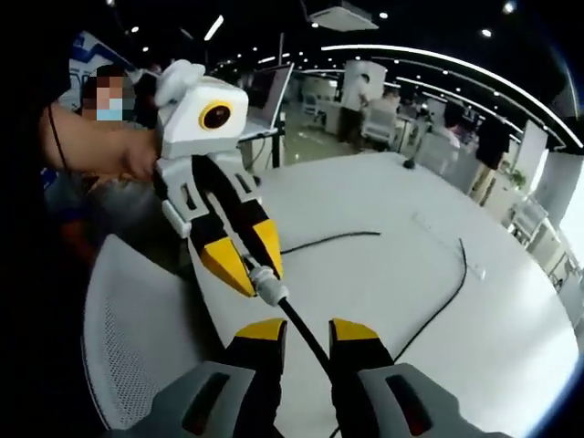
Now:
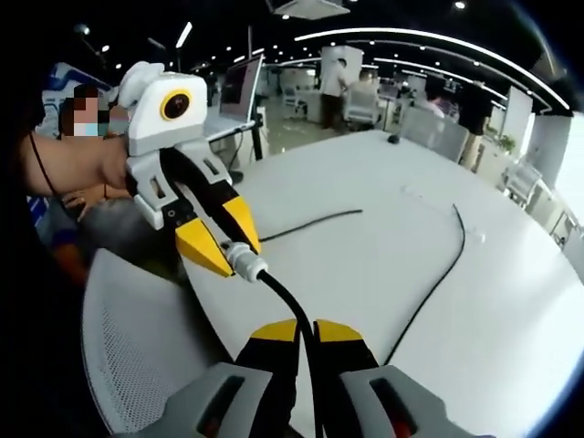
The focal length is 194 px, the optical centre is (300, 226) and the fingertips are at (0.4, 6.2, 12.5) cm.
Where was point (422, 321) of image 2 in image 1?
[418, 347]
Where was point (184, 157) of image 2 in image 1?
[217, 168]
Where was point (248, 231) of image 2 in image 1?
[274, 255]
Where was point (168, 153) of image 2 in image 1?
[200, 161]
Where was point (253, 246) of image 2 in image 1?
[276, 270]
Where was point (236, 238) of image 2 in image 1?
[262, 261]
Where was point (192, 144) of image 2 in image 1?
[225, 156]
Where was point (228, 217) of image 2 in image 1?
[256, 239]
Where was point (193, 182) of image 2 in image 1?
[224, 196]
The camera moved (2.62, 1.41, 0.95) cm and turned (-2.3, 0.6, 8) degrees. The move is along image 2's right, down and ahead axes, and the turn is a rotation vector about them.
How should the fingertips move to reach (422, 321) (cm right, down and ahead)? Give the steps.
Same point in image 1: (418, 347)
Lens distortion: too large to triangulate
Estimated depth: about 24.2 cm
Right of the camera: about 20.0 cm
Down from the camera: about 15.5 cm
Offset = (right, down, depth) - fingertips = (20.0, 15.5, 24.2) - (0.4, 6.2, 12.5) = (19.6, 9.3, 11.7) cm
Would closing now pinch that exact spot? no
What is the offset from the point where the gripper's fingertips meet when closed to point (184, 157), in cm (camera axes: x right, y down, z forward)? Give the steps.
Same point in image 1: (217, 168)
Lens distortion: too large to triangulate
Estimated depth: about 15.0 cm
Right of the camera: about -10.8 cm
Down from the camera: about -6.5 cm
Offset = (right, down, depth) - fingertips = (-10.8, -6.5, 15.0) - (0.4, 6.2, 12.5) = (-11.2, -12.7, 2.5) cm
Would closing now pinch that exact spot? no
